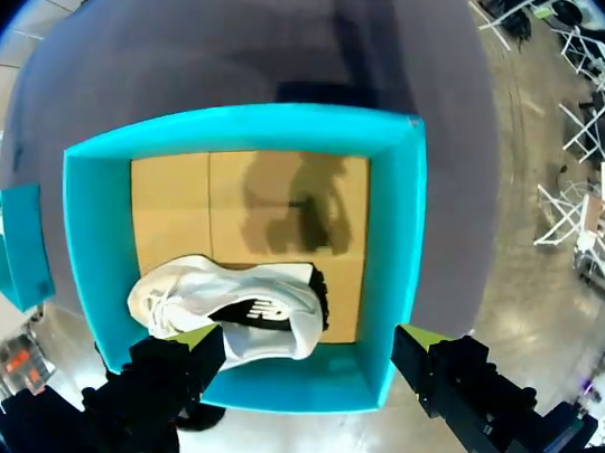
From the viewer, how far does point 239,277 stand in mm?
266

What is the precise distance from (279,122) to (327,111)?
44mm

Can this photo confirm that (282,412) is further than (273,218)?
No

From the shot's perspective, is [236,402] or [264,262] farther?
[264,262]

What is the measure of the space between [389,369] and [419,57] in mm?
418

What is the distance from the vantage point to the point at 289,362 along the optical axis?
0.284m

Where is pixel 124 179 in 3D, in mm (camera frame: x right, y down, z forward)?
(-271, -75, 282)

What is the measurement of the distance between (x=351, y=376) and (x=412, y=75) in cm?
42.6

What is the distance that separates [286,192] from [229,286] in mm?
135

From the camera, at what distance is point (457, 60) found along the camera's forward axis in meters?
0.256

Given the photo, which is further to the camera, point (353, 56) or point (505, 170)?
point (505, 170)

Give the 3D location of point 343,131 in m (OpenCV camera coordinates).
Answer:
(0.035, -0.083, 0.192)

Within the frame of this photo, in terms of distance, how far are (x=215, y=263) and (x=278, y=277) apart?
0.102 m

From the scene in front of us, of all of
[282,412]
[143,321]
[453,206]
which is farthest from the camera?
[453,206]

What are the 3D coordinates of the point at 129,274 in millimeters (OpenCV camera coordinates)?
(-271, 71, 292)

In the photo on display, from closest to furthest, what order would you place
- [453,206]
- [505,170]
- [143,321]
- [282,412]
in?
[282,412] → [143,321] → [453,206] → [505,170]

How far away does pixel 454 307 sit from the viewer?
327 mm

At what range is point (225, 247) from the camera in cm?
31.1

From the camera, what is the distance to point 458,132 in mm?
280

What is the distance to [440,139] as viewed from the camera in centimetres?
28.4

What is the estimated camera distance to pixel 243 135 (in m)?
0.219

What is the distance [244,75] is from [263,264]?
10.50 inches

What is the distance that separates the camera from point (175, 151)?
270 millimetres
